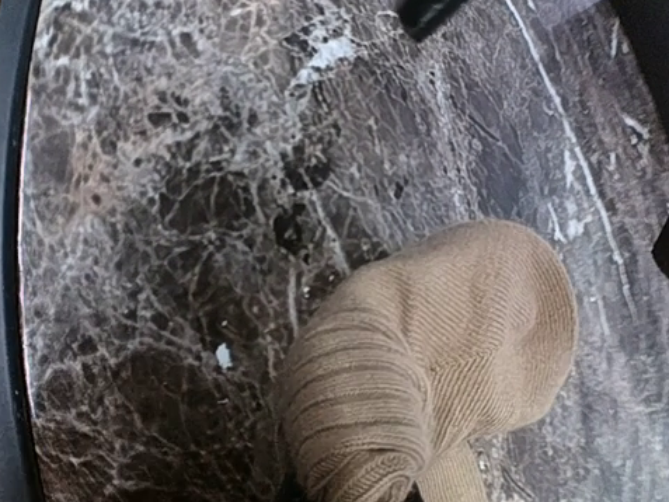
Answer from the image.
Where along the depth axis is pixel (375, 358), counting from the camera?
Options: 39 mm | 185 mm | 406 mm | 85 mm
85 mm

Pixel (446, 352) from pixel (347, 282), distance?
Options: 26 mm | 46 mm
26 mm

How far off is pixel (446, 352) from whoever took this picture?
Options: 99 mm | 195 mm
99 mm

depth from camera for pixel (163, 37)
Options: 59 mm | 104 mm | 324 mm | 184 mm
104 mm

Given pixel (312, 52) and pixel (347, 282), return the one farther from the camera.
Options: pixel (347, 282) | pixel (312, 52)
pixel (312, 52)

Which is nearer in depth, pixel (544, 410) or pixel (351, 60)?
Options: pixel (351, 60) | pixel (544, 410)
pixel (544, 410)

